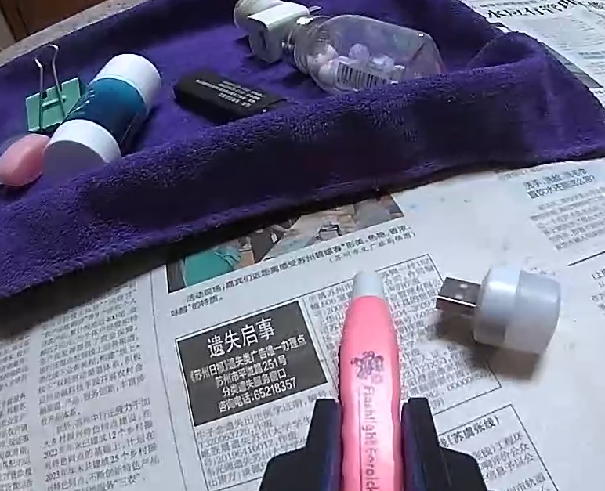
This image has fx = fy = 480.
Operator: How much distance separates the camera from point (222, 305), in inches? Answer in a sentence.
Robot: It's 6.2 inches away.
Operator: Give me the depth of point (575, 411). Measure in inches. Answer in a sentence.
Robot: The camera is 4.5 inches from point (575, 411).
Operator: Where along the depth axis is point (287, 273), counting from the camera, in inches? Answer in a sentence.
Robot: It's about 6.4 inches away.
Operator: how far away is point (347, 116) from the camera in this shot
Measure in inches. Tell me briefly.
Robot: Roughly 6.4 inches.
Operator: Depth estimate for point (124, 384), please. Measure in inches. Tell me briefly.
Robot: Depth: 5.7 inches.
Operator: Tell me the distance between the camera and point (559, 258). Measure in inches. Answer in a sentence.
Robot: That's 5.9 inches.
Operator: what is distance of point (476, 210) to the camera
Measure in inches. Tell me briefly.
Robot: 6.7 inches from the camera.
